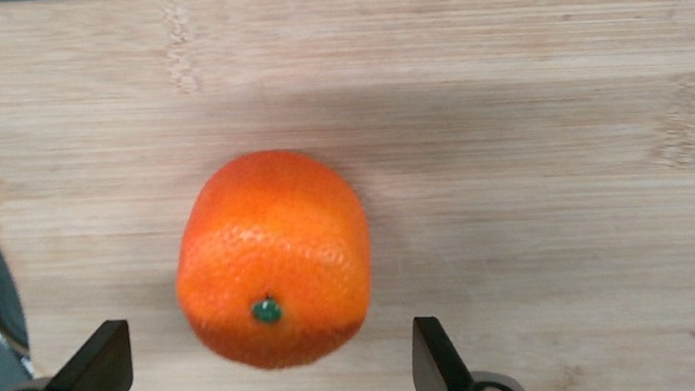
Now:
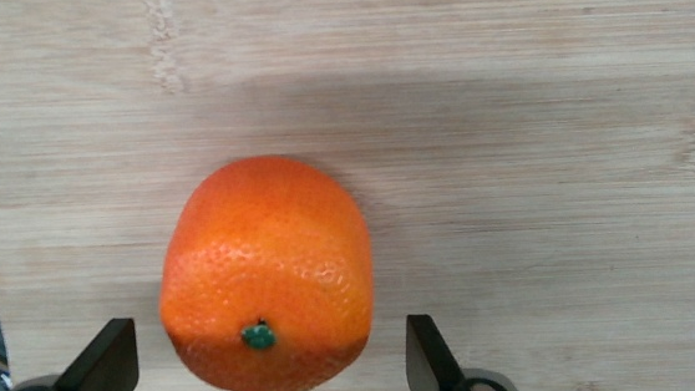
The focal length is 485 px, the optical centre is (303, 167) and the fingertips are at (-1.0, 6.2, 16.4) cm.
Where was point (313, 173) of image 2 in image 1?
[316, 165]
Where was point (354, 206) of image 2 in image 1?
[354, 196]
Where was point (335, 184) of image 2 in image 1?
[336, 176]
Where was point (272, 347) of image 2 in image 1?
[279, 320]
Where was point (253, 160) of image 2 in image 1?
[261, 153]
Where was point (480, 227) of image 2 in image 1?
[470, 218]
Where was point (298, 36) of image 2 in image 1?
[302, 40]
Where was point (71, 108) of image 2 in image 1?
[94, 107]
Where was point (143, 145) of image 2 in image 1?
[159, 140]
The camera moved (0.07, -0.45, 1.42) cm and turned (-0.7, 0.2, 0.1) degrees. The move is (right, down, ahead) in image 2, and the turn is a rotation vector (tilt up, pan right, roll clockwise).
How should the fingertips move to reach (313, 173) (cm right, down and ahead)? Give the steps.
In image 1: (316, 165)
Lens distortion: small
Corrected for the turn = (316, 165) rotated by (0.7, -0.2, -0.1) degrees = (314, 159)
Parallax in y = 159 - 173 = -14 px
Pixels from centre = 159 - 167 = -8 px
Depth = (focal length * move down - pixels from centre * move ahead) / parallax = (485 * (-0.45) - (-8) * 1.42) / (-14) = (-218.25 - (-11.36)) / (-14) = -206.89 / (-14) = 14.8 cm
Right of the camera = (x - centre x) * depth / focal length = (313 - 303) * 14.8 / 485 = 0.3 cm
Down from the camera = (y - centre y) * depth / focal length = (173 - 167) * 14.8 / 485 = 0.2 cm
From the fingertips = (right, down, depth) - fingertips = (0.3, 0.2, 14.8) - (-1.0, 6.2, 16.4) = (1.3, -6.0, -1.6) cm
Between the fingers? no
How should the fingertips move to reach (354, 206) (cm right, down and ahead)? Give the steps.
In image 1: (354, 196)
Lens distortion: small
Corrected for the turn = (354, 196) rotated by (0.7, -0.2, -0.1) degrees = (352, 190)
Parallax in y = 190 - 206 = -16 px
Pixels from centre = 190 - 167 = 23 px
Depth = (focal length * move down - pixels from centre * move ahead) / parallax = (485 * (-0.45) - 23 * 1.42) / (-16) = (-218.25 - 32.66) / (-16) = -250.91 / (-16) = 15.7 cm
Right of the camera = (x - centre x) * depth / focal length = (354 - 303) * 15.7 / 485 = 1.7 cm
Down from the camera = (y - centre y) * depth / focal length = (206 - 167) * 15.7 / 485 = 1.3 cm
From the fingertips = (right, down, depth) - fingertips = (1.7, 1.3, 15.7) - (-1.0, 6.2, 16.4) = (2.7, -4.9, -0.7) cm
Between the fingers? no
